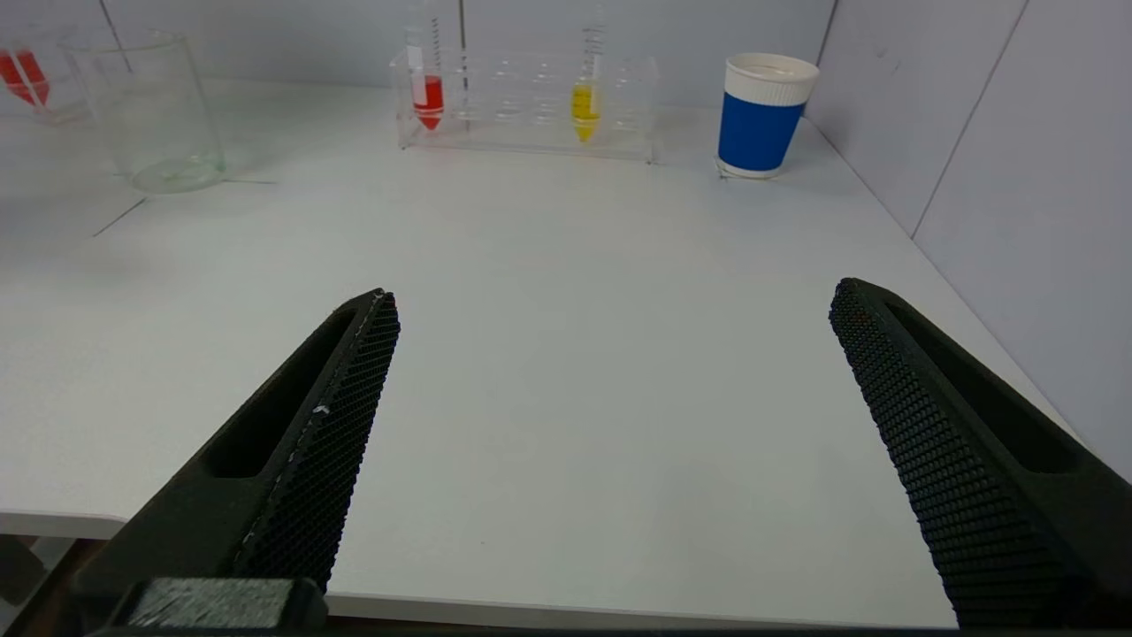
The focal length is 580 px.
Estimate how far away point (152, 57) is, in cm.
38.5
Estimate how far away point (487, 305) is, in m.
0.346
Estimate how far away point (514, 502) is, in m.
0.241
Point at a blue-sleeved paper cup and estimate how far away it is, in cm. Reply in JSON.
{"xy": [768, 82], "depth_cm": 45.7}
